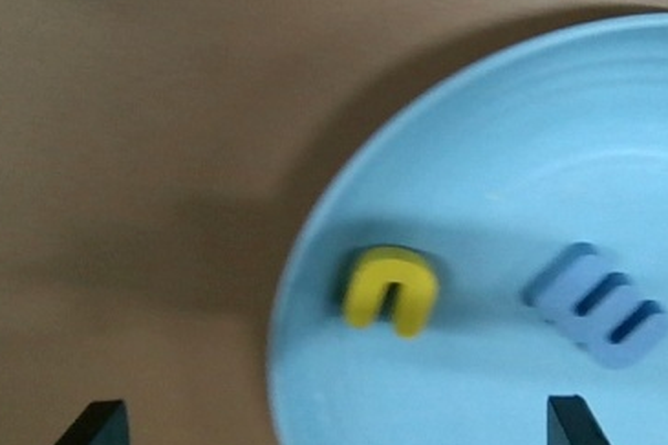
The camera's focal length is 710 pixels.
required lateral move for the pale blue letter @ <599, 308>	Right
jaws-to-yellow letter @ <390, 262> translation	Right by 1.2 cm / up by 2.5 cm / forward by 3.4 cm
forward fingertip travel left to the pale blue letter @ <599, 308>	3.6 cm
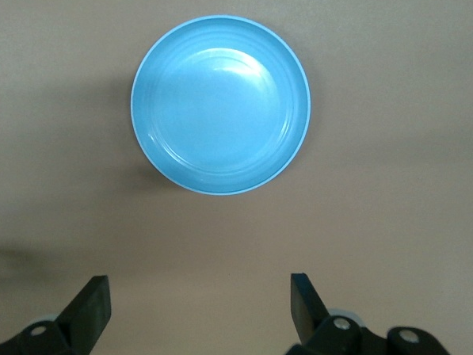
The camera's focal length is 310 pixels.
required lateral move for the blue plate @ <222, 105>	Right
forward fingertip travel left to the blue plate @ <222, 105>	20.3 cm
